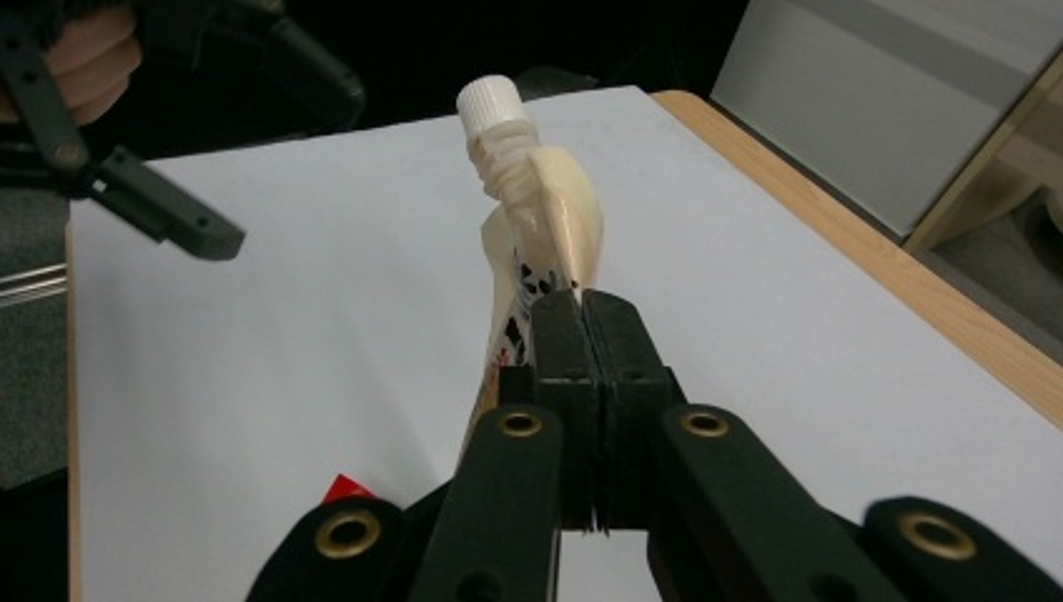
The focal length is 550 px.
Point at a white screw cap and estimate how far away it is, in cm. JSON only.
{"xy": [490, 96], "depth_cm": 12.0}
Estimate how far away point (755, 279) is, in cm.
39.1
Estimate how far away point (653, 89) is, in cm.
148.3
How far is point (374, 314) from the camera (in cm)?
33.5
